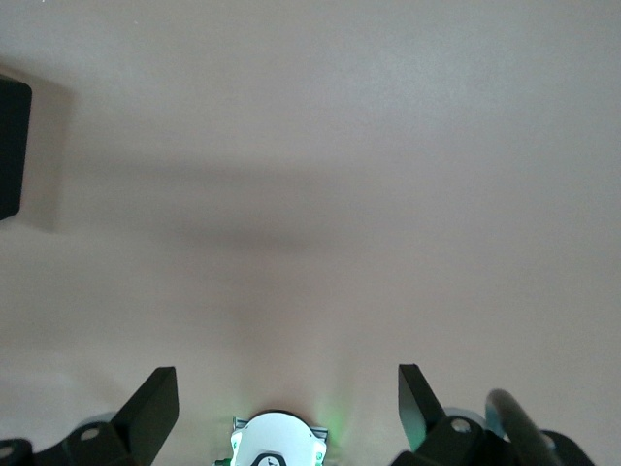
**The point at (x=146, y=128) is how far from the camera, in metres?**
0.592 m.

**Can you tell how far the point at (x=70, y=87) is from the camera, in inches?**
23.0 in or so.

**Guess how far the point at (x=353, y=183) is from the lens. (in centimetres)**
It's about 58.7 cm away.

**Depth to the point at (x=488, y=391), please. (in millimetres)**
671 mm.

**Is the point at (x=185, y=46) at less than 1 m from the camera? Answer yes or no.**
Yes

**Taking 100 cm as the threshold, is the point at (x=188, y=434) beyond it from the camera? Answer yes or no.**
No

